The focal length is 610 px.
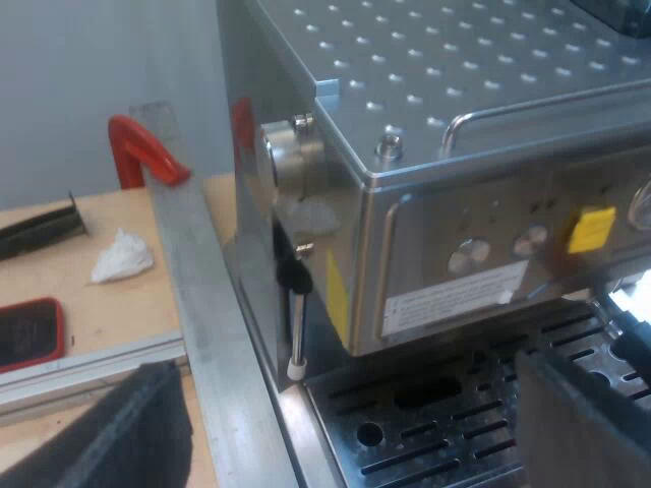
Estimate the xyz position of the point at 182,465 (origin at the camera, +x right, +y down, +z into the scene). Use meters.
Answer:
(-0.026, 0.036, 0.108)

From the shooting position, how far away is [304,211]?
0.30 meters

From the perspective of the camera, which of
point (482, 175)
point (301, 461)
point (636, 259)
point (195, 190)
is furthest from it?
point (195, 190)

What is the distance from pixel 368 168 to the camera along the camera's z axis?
218 millimetres

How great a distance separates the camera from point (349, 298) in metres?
0.26

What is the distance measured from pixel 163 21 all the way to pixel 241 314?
28.98 inches

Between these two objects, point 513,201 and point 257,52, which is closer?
point 513,201

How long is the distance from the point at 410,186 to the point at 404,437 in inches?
10.47

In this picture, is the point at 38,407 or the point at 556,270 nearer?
the point at 556,270

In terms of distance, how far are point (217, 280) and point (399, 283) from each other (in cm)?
32.1

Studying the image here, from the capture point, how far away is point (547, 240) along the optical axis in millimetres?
266

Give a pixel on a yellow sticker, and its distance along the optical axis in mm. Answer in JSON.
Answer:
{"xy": [591, 229], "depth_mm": 266}

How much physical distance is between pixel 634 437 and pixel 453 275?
0.596 feet

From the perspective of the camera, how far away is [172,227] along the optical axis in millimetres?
593

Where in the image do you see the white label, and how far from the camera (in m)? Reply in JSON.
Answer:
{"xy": [458, 300], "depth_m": 0.273}

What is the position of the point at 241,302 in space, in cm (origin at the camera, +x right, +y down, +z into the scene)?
(-7.9, 3.7, 52.8)

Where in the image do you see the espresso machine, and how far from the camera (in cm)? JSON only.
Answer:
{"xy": [427, 122], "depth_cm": 23.5}

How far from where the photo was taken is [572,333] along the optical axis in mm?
513

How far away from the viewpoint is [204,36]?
1096 millimetres

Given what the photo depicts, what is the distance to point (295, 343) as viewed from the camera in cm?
42.2
